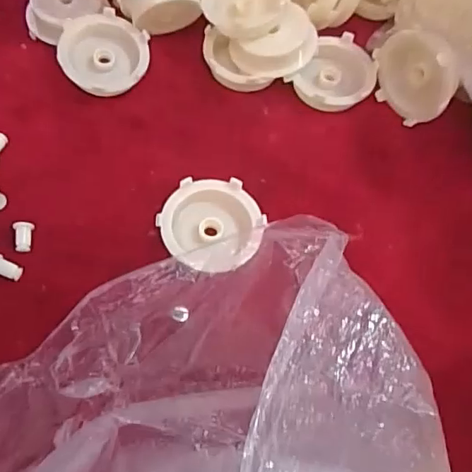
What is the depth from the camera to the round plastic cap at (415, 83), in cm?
33.6
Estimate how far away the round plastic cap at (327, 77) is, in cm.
35.9
